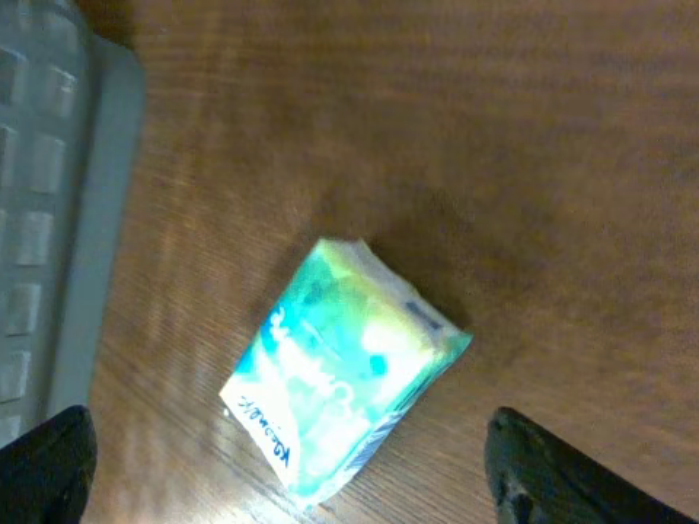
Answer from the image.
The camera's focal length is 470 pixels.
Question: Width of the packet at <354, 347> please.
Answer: 5.2 cm

